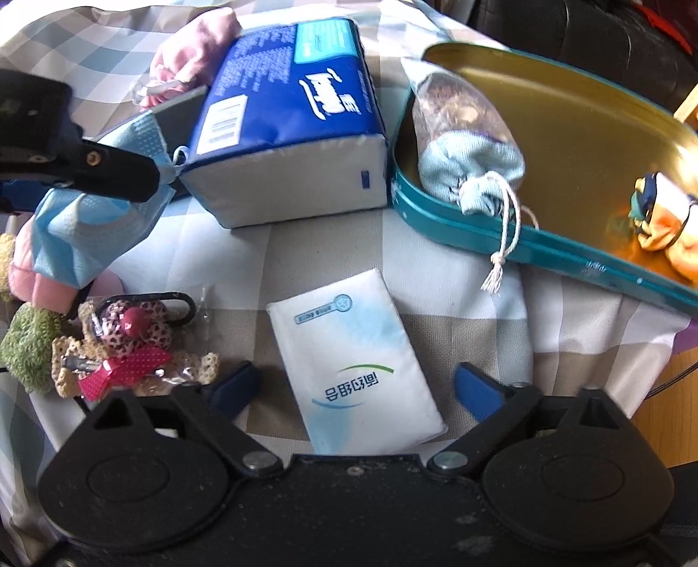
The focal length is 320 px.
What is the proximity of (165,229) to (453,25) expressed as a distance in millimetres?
506

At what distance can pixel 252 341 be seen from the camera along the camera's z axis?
154mm

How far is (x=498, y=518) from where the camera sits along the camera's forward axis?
3.9 cm

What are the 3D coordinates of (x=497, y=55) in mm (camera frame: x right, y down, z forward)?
(123, -203, 212)

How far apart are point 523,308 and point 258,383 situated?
141mm

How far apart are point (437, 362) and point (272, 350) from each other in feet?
0.261

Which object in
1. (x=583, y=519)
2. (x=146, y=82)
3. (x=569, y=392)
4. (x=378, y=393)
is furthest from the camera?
(x=146, y=82)

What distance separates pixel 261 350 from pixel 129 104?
0.345m

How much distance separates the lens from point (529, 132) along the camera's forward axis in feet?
0.664

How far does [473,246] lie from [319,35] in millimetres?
167

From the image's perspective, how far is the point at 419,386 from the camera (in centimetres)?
11.5

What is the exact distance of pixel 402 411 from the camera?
0.112 metres

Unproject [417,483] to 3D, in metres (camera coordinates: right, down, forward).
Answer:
(0.011, 0.035, 0.051)

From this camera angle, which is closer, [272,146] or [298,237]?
[272,146]

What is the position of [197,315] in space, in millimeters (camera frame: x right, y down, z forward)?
(-86, 15, 161)

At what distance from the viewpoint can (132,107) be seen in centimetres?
25.9

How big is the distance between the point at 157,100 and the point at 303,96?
12.5 cm

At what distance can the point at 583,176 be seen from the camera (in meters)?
0.186

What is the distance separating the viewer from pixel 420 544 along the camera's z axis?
3.7 centimetres

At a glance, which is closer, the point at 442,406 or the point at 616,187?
the point at 442,406

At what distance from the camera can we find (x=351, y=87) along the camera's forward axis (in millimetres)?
138

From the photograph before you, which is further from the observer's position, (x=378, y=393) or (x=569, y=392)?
(x=569, y=392)

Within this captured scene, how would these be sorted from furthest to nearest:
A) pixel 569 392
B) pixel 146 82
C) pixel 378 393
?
pixel 146 82
pixel 569 392
pixel 378 393
